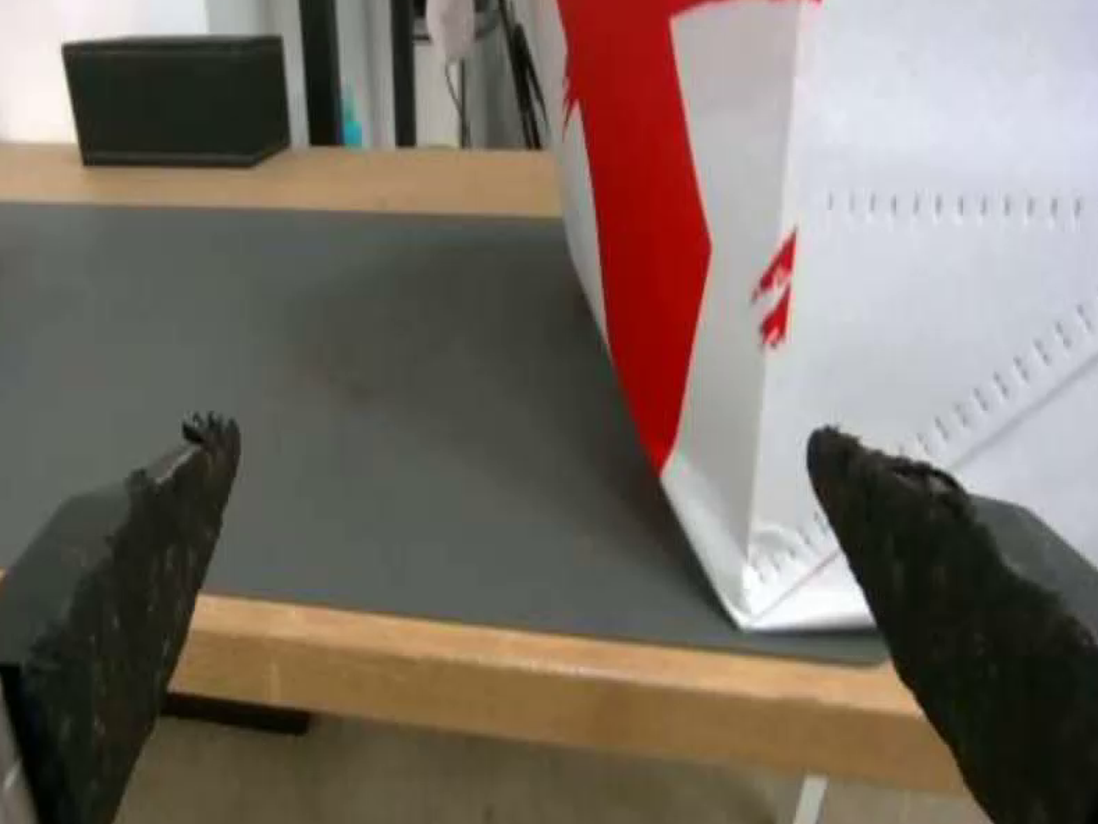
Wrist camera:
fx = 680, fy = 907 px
How long is the black tissue box at column 157, row 100, measured along its longest visible side in cm? No need to be exact. Write numbers in words.
Answer: Twenty-three centimetres
Which one is more in the foreground, the takeout bag at column 845, row 156 or the black tissue box at column 157, row 100?
Answer: The takeout bag
How much distance lies between the takeout bag at column 845, row 156 and the black tissue box at column 157, row 100, point to point in cm? No need to be exact. Write numbers in words.
Answer: Seventy-three centimetres
